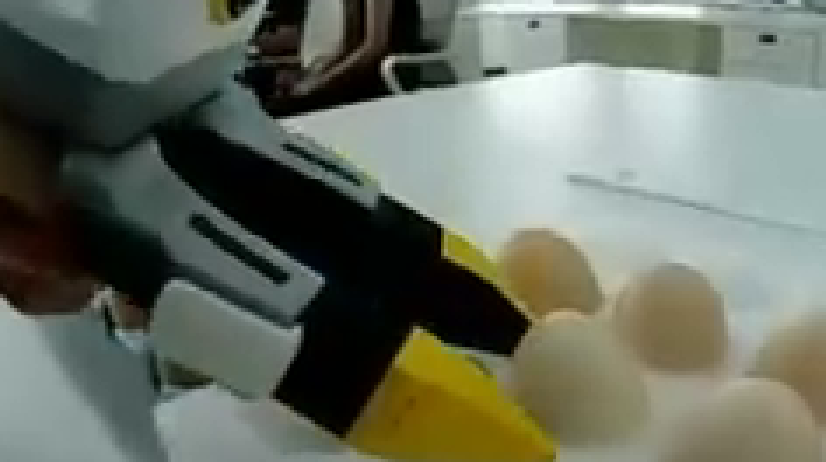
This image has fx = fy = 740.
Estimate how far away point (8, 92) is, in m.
0.146
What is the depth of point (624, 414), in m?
0.188
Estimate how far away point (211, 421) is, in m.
0.206
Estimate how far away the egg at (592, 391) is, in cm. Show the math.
Actual size ≈ 4.0 cm
Edge pixels: (533, 332), (635, 433)
Size in the image = sqrt((635 - 533)^2 + (433 - 332)^2) = 144 px
Distance = focal length * actual size / size in the image = 740 * 4.0 / 144 = 20.6 cm
